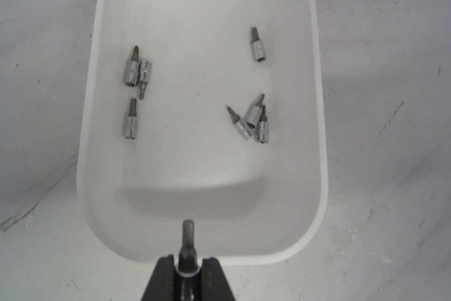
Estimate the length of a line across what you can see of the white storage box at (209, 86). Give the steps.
Real size ≈ 16.4 cm
Edge pixels: (87, 83), (321, 90)
Size in pixels = √((321 - 87)² + (90 - 83)²) = 234 px
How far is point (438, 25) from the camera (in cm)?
29.7
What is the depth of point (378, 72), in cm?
27.4
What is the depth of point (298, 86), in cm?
20.7
